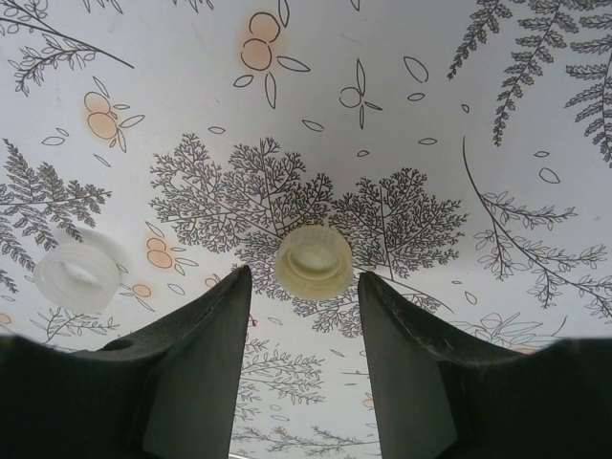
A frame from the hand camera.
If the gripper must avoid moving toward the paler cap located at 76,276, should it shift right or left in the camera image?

right

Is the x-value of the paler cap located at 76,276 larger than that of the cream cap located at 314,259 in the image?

no

